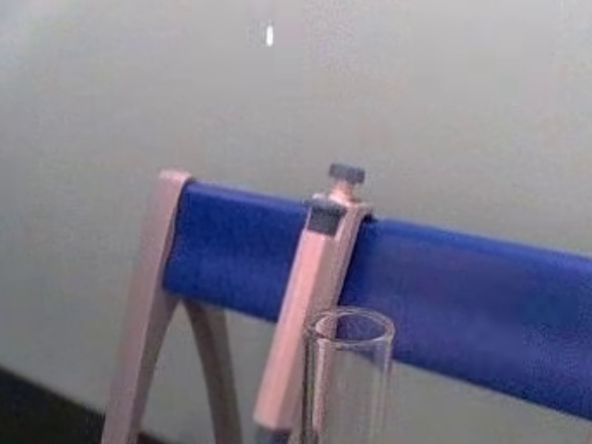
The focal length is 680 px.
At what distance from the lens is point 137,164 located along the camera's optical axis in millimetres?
592

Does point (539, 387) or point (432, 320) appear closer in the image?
point (539, 387)

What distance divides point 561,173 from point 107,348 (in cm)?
44.6

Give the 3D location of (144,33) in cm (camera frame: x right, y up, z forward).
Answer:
(-12.2, 15.0, 56.4)

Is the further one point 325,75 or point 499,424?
point 325,75

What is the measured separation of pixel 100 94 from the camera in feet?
1.974

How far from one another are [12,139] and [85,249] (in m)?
0.137

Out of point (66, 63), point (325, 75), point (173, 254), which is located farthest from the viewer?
point (66, 63)

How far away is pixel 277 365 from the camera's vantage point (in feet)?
1.087

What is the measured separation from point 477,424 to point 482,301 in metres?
0.172

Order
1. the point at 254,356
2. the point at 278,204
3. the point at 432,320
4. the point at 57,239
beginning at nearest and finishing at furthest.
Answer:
1. the point at 432,320
2. the point at 278,204
3. the point at 254,356
4. the point at 57,239

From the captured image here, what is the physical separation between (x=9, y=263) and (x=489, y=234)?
51.5 centimetres

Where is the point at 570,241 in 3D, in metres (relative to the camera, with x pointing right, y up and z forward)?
(0.161, -0.011, 0.399)

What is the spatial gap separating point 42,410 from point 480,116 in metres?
0.499

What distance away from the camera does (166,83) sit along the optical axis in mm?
558

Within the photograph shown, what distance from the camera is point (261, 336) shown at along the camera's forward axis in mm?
543

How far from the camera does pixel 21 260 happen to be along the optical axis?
0.704m

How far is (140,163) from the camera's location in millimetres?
589

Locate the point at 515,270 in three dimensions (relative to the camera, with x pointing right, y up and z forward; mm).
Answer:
(99, -22, 305)

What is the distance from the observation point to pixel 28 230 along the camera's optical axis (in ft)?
2.262

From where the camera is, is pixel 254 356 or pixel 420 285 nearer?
pixel 420 285

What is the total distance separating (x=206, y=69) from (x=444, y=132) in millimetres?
198

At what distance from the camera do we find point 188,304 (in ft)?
1.511
